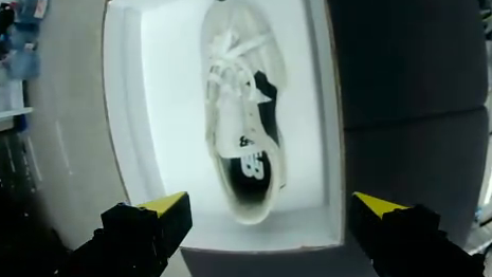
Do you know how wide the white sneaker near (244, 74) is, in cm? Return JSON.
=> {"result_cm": 8.4}
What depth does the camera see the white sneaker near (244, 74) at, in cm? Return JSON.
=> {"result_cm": 24.2}
